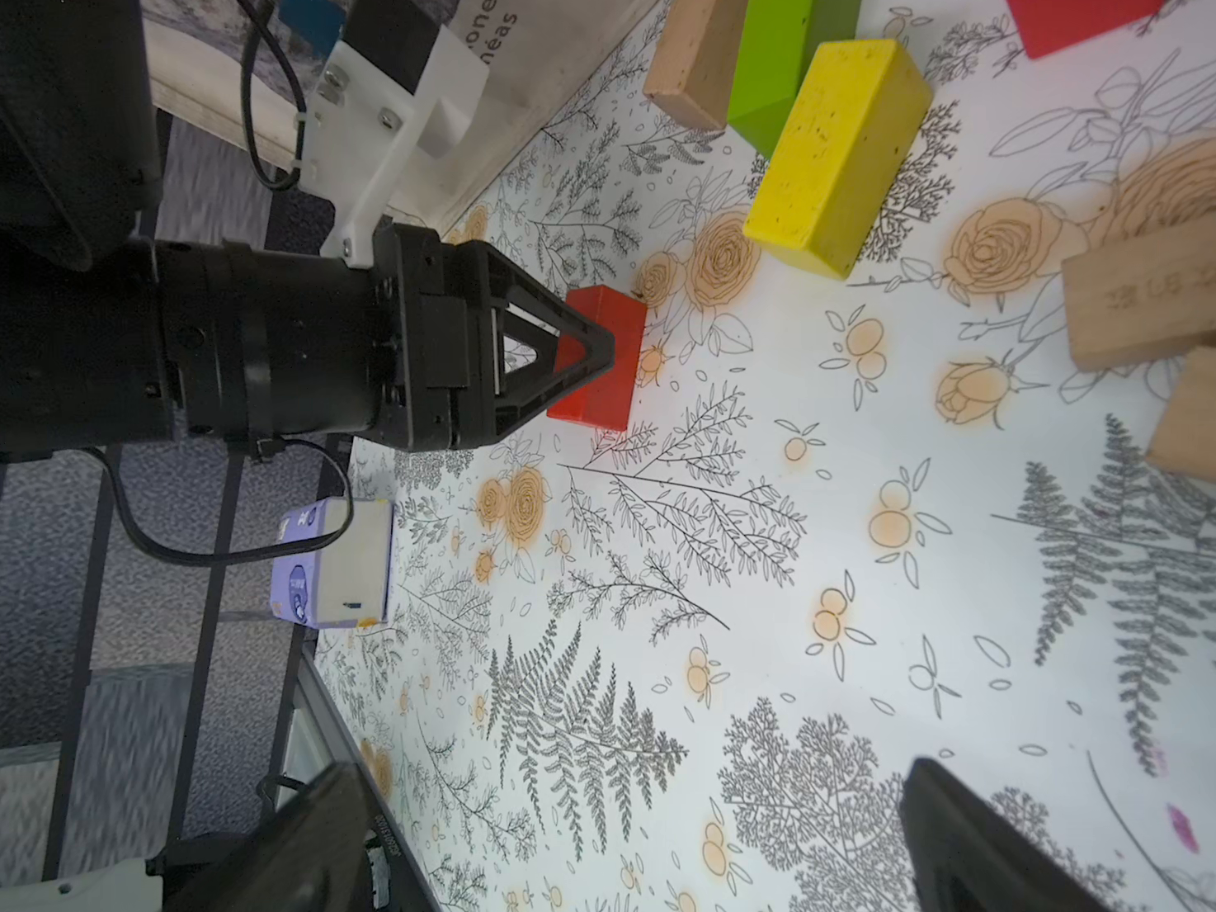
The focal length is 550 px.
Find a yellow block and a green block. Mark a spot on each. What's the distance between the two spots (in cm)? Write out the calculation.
Yellow block: pixel (860, 107), depth: about 16.9 cm
Green block: pixel (800, 7), depth: about 19.0 cm
Gap in the image plane: about 4.6 cm
Depth gap = 19.0 - 16.9 = 2.1 cm
Straight-line distance = sqrt(gap in the image plane^2 + depth gap^2) = sqrt(4.6^2 + 2.1^2) = 5.1 cm
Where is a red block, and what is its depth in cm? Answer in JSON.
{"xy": [1064, 7], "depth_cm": 14.4}
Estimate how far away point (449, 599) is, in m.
0.388
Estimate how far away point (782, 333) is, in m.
0.213
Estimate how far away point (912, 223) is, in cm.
18.2
